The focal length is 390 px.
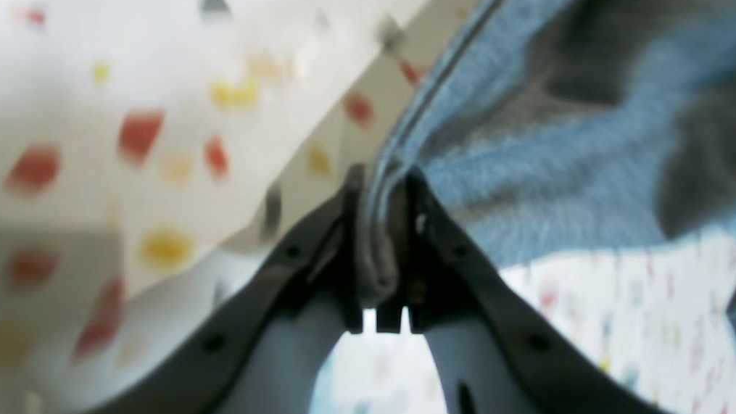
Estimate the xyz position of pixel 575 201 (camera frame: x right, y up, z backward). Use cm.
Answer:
(8.2, 0.2, -15.4)

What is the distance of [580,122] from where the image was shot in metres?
0.14

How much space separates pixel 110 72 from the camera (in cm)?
9.6

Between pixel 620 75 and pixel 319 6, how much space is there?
11.3cm

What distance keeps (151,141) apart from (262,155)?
2.8 cm

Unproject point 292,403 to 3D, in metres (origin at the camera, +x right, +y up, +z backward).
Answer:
(-0.016, -0.041, -0.082)

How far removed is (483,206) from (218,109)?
90 mm

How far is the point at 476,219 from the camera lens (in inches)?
5.39

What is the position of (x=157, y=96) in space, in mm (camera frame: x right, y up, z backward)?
(-52, 28, -100)

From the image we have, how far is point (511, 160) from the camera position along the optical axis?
13.7cm

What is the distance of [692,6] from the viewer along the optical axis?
0.493 feet

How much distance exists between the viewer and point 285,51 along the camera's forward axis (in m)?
0.11

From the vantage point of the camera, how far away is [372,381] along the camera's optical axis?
138mm

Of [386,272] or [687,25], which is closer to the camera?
[386,272]

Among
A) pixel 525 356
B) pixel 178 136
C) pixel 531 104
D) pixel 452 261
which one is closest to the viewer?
pixel 525 356

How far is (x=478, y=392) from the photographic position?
0.234 ft

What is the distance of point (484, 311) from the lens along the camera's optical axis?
6.8 cm

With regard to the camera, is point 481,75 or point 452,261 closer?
point 452,261

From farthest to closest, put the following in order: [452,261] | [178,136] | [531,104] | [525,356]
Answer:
[531,104] → [178,136] → [452,261] → [525,356]

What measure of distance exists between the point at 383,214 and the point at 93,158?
0.238 ft

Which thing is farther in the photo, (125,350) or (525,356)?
(125,350)

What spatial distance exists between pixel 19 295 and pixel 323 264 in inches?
3.02

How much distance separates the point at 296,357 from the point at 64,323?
66 millimetres
